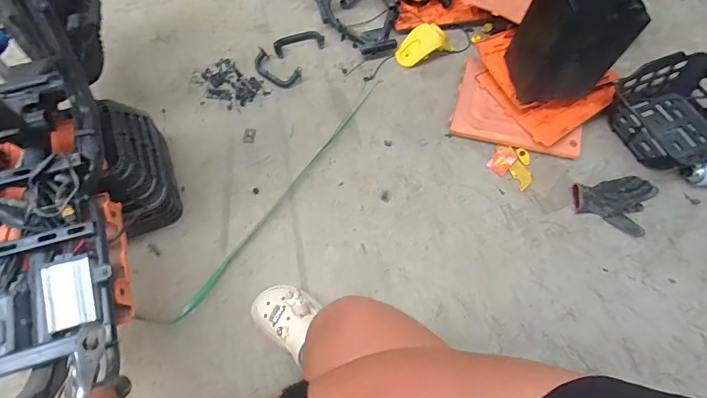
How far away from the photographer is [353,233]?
927 mm

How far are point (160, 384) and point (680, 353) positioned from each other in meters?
1.093

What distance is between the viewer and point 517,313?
2.791ft

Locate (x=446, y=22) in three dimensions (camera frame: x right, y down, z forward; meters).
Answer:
(0.283, -0.538, 1.208)

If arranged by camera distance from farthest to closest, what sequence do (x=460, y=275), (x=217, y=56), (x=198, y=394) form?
(x=217, y=56) > (x=460, y=275) > (x=198, y=394)

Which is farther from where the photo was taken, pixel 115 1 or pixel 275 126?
pixel 115 1

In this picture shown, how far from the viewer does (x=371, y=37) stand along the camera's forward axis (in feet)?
3.801

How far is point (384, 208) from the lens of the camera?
0.965 metres

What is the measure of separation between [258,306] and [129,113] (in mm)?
496

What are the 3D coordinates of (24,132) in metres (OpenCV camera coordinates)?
(-0.576, -0.116, 0.666)

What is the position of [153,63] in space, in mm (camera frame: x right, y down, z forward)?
(-590, -397, 1134)

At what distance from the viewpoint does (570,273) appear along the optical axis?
888 mm

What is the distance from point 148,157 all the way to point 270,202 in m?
0.287

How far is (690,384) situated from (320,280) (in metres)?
0.788

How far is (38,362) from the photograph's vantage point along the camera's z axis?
0.549 meters

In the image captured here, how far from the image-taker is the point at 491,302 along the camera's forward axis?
2.827ft

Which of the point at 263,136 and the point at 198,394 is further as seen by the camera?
the point at 263,136

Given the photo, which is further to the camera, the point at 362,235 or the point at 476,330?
the point at 362,235

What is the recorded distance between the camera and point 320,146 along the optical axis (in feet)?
3.349

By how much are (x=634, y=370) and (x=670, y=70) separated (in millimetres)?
786

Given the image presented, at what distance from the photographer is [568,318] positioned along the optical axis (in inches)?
33.56

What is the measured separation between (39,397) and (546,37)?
3.797 ft

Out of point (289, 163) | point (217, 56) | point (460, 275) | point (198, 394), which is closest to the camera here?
point (198, 394)
